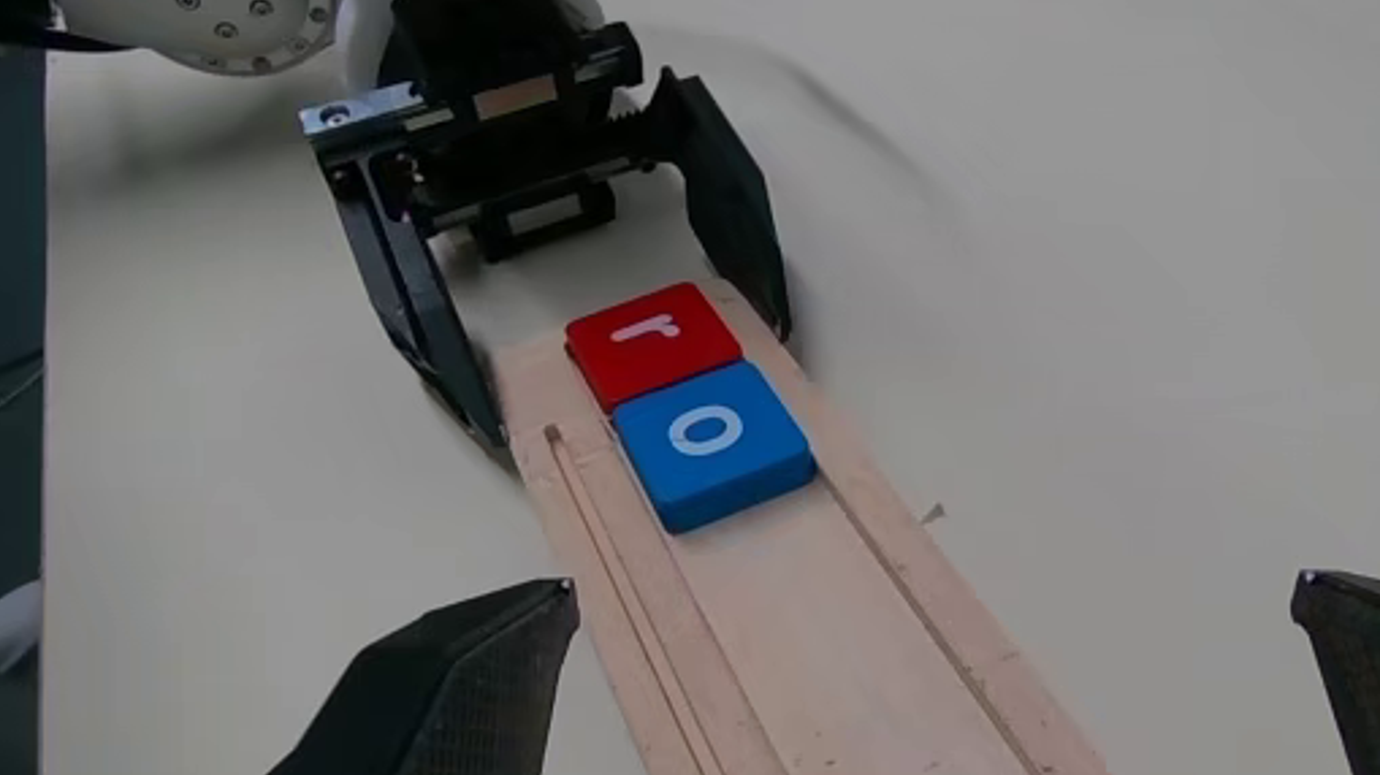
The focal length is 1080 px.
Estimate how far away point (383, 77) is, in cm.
24.7
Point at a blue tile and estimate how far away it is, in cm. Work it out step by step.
Pixel: (717, 445)
Edge pixels: (640, 474), (786, 415)
Span in the image = sqrt((786 - 640)**2 + (474 - 415)**2) = 157 px
True span ~ 3.1 cm
Distance from the camera = focal length * true span / span in the image = 1080 * 3.1 / 157 = 21.3 cm
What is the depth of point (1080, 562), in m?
0.203
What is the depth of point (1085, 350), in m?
0.244
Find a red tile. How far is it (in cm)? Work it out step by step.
Pixel: (662, 337)
Edge pixels: (580, 371), (716, 317)
Span in the image = sqrt((716 - 580)**2 + (371 - 317)**2) = 146 px
True span ~ 3.2 cm
Distance from the camera = focal length * true span / span in the image = 1080 * 3.2 / 146 = 23.7 cm
